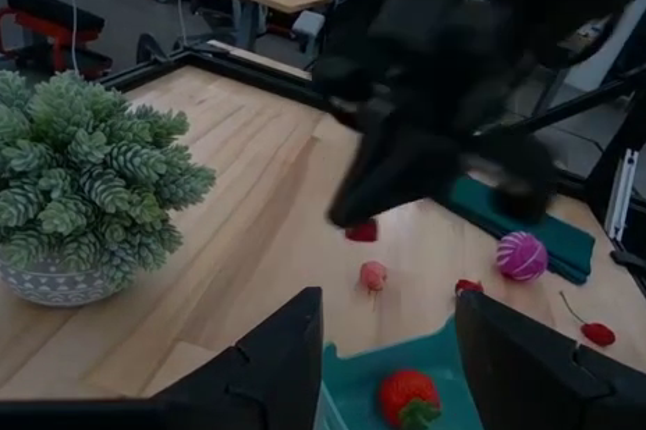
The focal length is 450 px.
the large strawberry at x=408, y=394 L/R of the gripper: right
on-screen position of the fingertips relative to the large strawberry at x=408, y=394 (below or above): above
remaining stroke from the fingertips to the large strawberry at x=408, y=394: 14.3 centimeters
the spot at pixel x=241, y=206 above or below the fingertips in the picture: above
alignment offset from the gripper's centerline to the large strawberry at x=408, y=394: right: 2.8 centimeters and down: 14.2 centimeters
